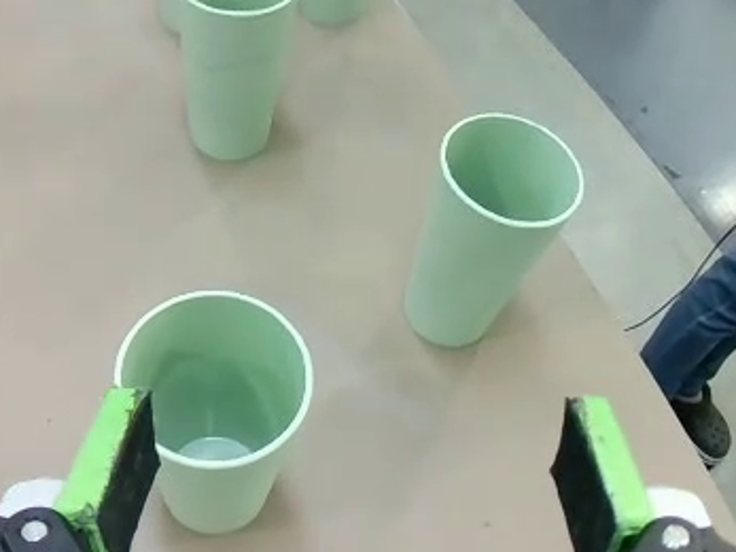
- Give me the range from the camera to the cup at pixel column 507, row 185. Tell me briefly.
- Roughly 48.3 cm from the viewpoint.
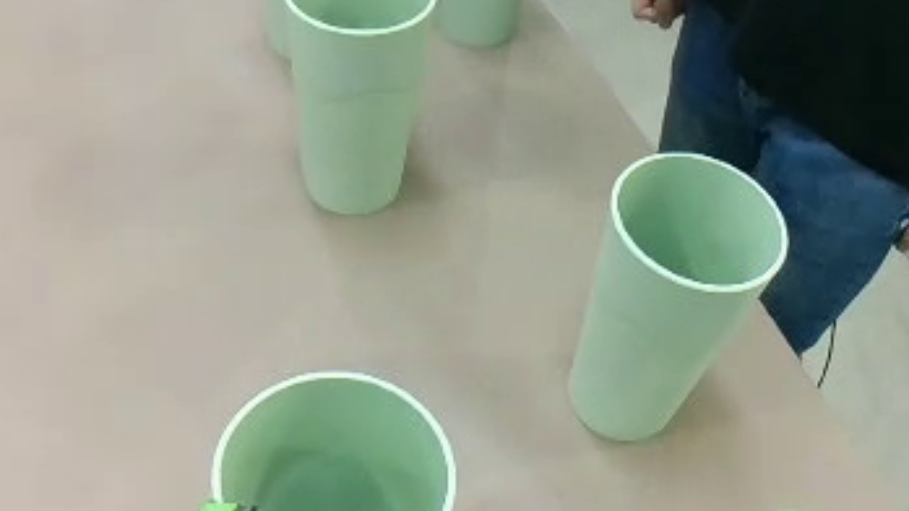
- Give me the range from the camera to the cup at pixel column 694, row 246. Tell me briefly.
- Roughly 48.4 cm from the viewpoint.
